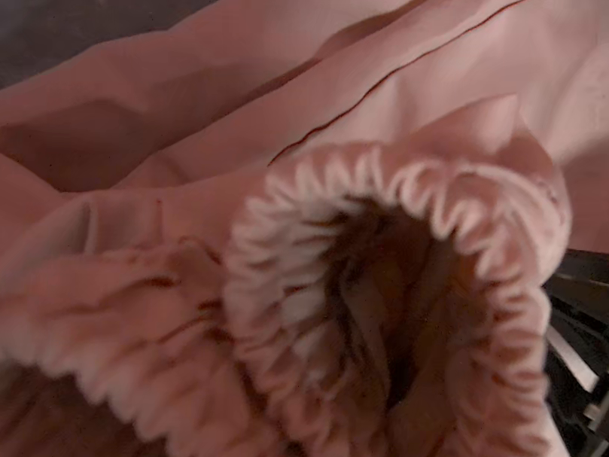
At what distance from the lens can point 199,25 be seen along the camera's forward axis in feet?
0.738

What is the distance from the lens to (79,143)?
0.224m

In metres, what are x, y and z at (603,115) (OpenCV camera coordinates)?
(0.141, -0.050, 0.223)

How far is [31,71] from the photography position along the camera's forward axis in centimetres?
24.0

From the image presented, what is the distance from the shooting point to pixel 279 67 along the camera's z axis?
227 mm

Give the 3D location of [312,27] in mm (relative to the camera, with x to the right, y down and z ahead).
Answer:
(6, -77, 226)

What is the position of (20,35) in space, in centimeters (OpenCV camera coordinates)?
(-10.9, -7.0, 24.0)

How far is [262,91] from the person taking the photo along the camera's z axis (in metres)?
0.229

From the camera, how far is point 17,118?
22.2 cm

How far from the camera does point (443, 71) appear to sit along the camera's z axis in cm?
22.5

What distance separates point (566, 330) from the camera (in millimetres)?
184

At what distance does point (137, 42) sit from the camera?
0.226 m
